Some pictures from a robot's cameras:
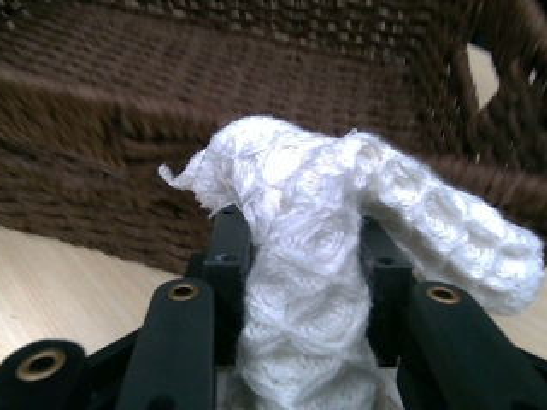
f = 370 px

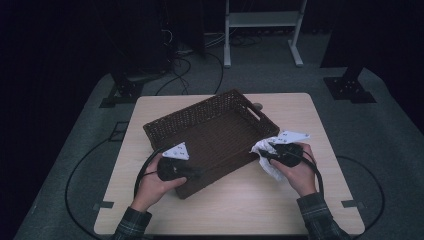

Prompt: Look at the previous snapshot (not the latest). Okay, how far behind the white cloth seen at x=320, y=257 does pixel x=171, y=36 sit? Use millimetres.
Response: About 270 mm

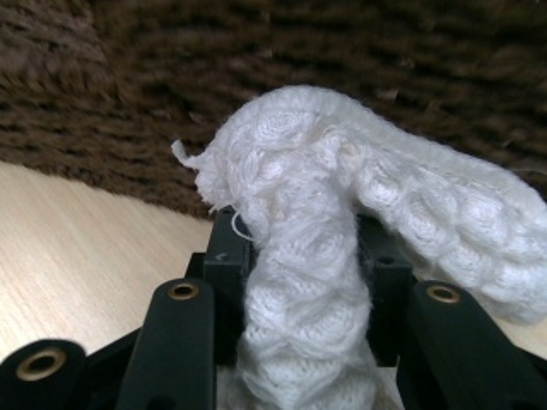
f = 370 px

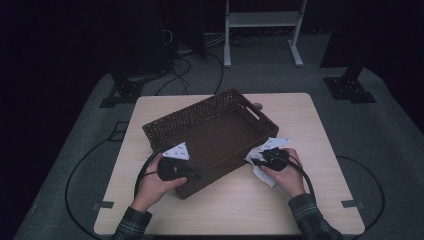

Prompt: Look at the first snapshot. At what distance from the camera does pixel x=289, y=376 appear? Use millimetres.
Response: About 68 mm

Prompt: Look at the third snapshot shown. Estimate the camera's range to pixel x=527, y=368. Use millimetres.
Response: About 53 mm

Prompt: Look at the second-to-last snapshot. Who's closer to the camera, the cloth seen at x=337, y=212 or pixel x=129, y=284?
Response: The cloth seen at x=337, y=212

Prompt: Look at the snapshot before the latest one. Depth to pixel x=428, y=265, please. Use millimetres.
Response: About 87 mm

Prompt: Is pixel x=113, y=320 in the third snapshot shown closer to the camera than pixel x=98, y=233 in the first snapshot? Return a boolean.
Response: True

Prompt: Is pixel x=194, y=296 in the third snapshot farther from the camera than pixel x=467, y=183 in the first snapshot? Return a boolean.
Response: False

